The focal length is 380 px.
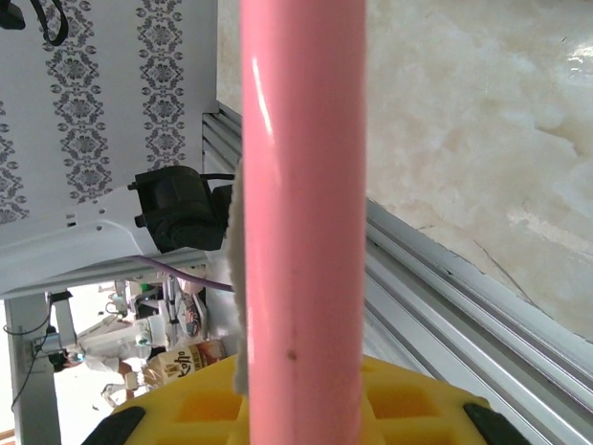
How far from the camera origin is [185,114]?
2.252 ft

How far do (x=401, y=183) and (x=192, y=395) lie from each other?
22.6cm

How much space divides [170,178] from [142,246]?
7.6 cm

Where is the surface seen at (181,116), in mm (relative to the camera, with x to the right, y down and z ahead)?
(-210, -194, 685)

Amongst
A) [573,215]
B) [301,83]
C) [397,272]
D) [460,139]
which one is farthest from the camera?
[397,272]

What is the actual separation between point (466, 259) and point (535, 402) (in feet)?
0.268

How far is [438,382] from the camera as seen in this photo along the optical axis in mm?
73

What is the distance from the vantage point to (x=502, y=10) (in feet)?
0.616

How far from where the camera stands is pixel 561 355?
0.616 feet

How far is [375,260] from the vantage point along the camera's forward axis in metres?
0.305

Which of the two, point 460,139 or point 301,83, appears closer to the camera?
point 301,83

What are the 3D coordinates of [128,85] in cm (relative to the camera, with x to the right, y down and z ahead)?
(-28.0, -22.8, 62.4)

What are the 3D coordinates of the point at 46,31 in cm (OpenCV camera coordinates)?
(-36.0, -27.5, 53.6)

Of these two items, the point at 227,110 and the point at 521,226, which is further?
the point at 227,110

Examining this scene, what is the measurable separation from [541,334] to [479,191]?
0.268 feet

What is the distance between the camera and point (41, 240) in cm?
34.9

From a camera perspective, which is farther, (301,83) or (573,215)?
(573,215)

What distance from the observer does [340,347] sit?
45mm

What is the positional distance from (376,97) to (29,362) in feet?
2.881

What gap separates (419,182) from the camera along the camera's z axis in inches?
9.90

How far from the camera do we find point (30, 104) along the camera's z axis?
0.573m

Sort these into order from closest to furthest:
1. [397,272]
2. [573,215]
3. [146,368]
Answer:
[573,215], [397,272], [146,368]

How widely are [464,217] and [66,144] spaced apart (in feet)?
2.090
